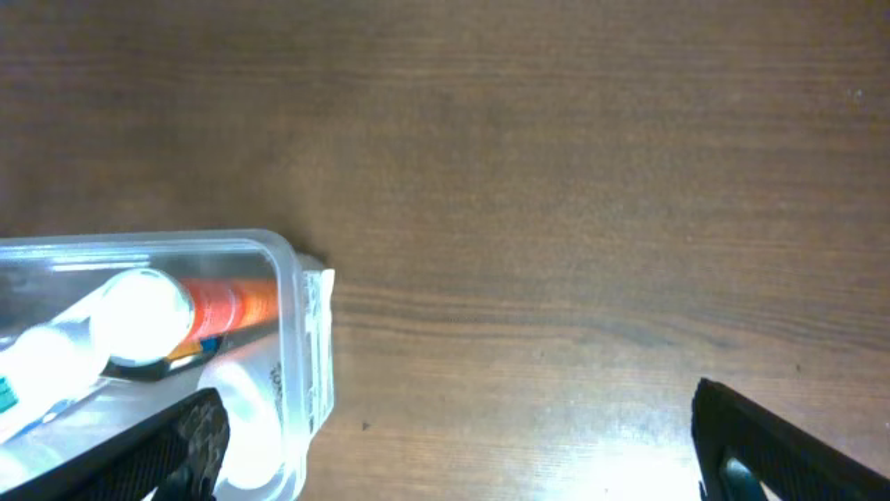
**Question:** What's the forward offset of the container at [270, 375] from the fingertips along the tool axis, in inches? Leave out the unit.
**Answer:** 3.8

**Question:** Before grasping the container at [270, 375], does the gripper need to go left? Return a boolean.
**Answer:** True

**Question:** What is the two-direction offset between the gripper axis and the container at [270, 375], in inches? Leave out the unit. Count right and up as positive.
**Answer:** -3.2, -2.9

